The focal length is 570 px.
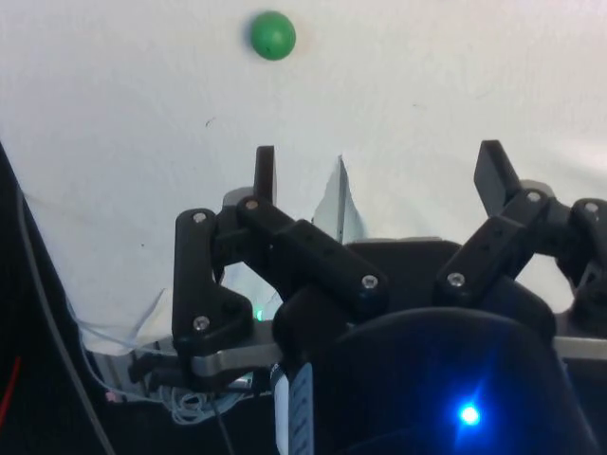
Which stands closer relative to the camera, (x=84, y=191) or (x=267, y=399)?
(x=84, y=191)

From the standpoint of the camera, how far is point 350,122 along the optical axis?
64.7cm

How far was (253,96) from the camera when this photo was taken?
2.022 ft

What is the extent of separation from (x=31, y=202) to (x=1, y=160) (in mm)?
58

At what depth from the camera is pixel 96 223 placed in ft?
2.387

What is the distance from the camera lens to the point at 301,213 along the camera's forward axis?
73.6 centimetres

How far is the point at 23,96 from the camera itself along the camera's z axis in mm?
600

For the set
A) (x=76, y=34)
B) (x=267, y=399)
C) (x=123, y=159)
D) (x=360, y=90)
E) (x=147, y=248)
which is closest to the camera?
(x=76, y=34)

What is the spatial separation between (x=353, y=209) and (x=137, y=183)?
26.3 cm

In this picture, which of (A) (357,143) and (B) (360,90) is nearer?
(B) (360,90)

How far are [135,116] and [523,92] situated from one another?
0.422 m

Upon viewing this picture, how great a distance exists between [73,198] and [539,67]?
21.58 inches

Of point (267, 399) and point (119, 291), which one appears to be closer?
point (119, 291)

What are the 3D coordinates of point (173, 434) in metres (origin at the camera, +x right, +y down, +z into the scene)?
(-0.230, 0.343, 1.010)

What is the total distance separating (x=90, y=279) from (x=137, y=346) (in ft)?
0.478

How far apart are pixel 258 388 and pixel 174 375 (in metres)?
0.135

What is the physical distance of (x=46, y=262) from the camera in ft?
2.538

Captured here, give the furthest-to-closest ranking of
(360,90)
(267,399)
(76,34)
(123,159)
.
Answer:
(267,399) → (123,159) → (360,90) → (76,34)

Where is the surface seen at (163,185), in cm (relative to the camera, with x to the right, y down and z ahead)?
(-17.0, -6.3, 69.3)

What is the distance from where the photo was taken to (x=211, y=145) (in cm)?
65.7

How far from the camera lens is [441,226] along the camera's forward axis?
770mm

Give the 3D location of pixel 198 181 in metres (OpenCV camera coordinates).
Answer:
(-0.128, -0.067, 0.691)

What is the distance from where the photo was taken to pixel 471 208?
0.750 meters
